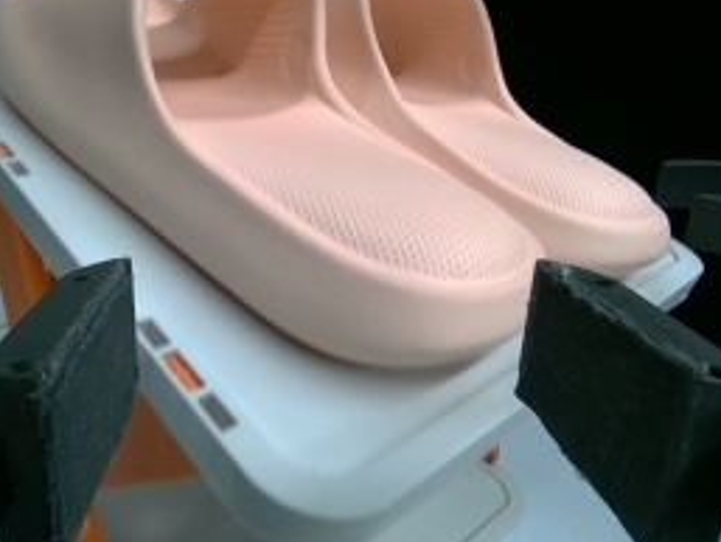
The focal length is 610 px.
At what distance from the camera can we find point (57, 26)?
0.185 metres

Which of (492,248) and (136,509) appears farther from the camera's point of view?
(136,509)

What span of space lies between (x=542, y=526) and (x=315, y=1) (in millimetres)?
302

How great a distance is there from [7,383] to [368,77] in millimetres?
202

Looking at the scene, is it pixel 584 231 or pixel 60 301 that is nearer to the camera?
pixel 60 301

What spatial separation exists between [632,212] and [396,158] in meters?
0.088

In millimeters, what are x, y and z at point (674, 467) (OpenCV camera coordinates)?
(35, 22, 75)

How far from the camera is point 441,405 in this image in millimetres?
153

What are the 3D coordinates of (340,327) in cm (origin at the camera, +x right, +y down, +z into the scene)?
(-0.5, 1.3, 14.2)

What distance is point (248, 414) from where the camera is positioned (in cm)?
12.8

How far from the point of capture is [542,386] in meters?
0.098

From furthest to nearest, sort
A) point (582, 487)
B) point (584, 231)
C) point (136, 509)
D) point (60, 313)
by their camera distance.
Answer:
point (582, 487) → point (136, 509) → point (584, 231) → point (60, 313)

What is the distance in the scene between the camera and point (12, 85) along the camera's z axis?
0.650 feet

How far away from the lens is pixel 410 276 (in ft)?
0.461

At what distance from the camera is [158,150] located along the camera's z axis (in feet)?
0.528

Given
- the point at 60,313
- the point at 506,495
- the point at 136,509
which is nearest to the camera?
the point at 60,313

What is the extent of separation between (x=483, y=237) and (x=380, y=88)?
0.105 meters

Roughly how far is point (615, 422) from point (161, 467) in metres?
0.112

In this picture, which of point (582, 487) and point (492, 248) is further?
point (582, 487)

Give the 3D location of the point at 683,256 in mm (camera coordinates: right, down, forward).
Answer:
(131, -6, 270)

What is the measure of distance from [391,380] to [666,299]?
0.412 ft

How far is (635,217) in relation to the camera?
21.8cm

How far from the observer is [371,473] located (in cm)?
12.7
